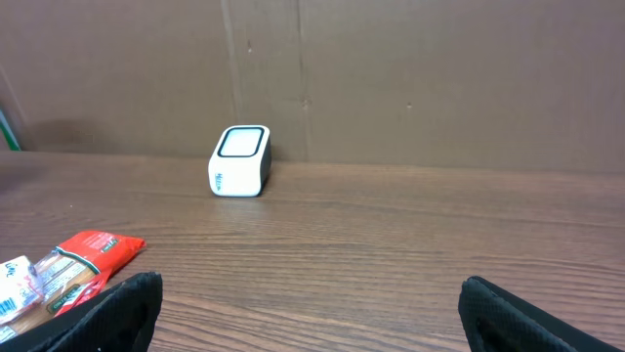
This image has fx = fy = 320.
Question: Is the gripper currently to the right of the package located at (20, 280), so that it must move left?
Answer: Yes

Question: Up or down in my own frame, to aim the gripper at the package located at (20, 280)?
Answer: down

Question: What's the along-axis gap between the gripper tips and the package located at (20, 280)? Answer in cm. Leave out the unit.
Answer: 15.0

